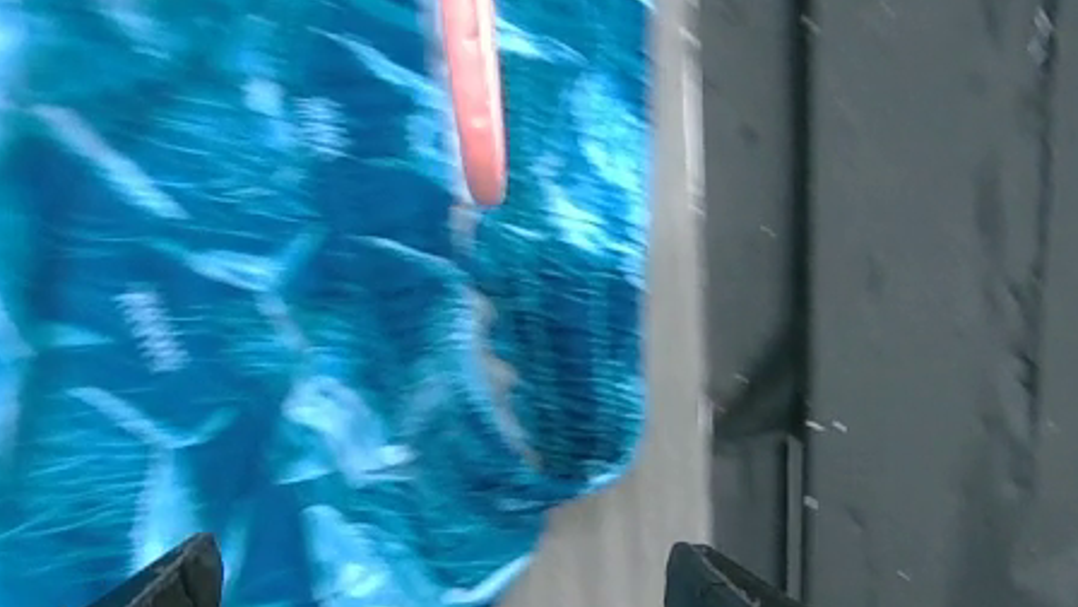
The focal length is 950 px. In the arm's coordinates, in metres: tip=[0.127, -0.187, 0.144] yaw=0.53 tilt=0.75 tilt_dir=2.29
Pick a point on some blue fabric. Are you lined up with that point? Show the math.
Blue fabric: pixel (99, 261)
Going straight down, the gripper lands at: (516, 466)
Offset right in the image ≈ -0.117 m
Offset up in the image ≈ 0.051 m
Image right, in the arm's axes = (cos(yaw), sin(yaw)) = (cos(0.53), sin(0.53)) = (0.863, 0.506)
Image up, in the arm's axes = (-sin(yaw), cos(yaw)) = (-0.506, 0.863)
Move = offset right × image right + offset up × image up = -0.117 × (0.863, 0.506) + 0.051 × (-0.506, 0.863) = (-0.127, -0.015) m
New position = tip + move = (0.127, -0.187) + (-0.127, -0.015) = (0.000, -0.202) m
Distance to move = √((-0.127)² + (-0.015)²) = 0.128 m
Lined up (within 0.02 m)? 0.128 ≥ 0.02, so no
